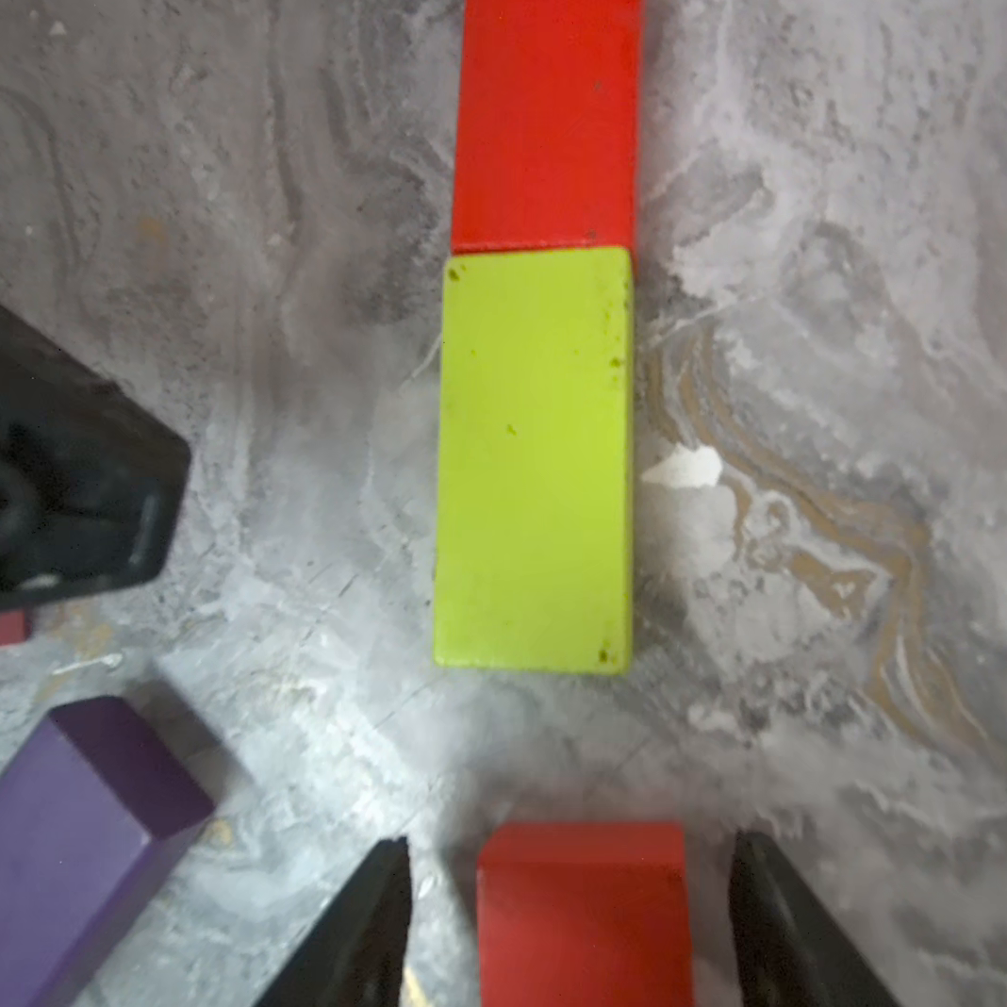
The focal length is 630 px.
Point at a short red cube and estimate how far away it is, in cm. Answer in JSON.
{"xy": [584, 945], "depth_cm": 8.7}
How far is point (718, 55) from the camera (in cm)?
11.2
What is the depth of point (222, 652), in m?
0.117
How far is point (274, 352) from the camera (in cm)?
12.1
